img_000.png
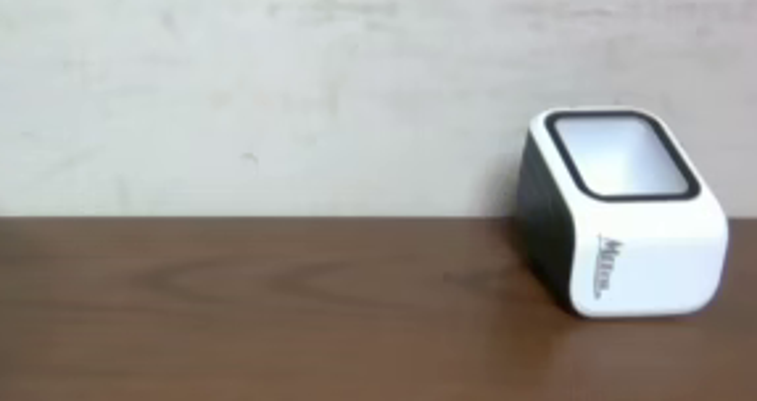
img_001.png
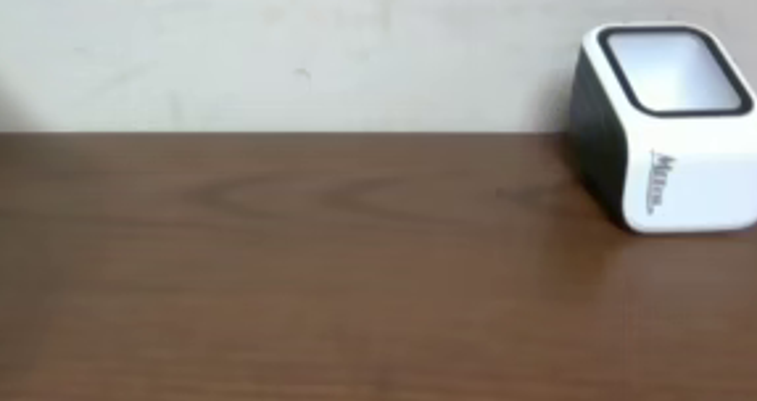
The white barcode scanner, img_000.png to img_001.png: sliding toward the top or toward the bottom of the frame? toward the top
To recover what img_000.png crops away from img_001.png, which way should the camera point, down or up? down
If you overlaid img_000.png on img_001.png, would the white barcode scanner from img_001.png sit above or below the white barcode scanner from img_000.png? above
